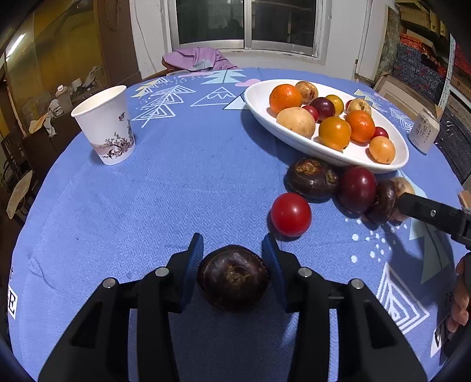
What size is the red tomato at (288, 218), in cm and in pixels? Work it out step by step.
True size ≈ 3.0 cm
Edge pixels: (279, 234), (302, 197)
Size in the image = sqrt((302 - 279)^2 + (234 - 197)^2) = 44 px
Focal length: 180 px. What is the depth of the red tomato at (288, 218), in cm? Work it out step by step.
Depth = focal length * true size / size in the image = 180 * 3.0 / 44 = 12.3 cm
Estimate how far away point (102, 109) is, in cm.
13.3
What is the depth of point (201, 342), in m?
0.083
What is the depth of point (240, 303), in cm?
8.8
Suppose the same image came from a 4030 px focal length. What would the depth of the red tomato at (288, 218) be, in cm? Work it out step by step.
Depth = focal length * true size / size in the image = 4030 * 3.0 / 44 = 274.8 cm
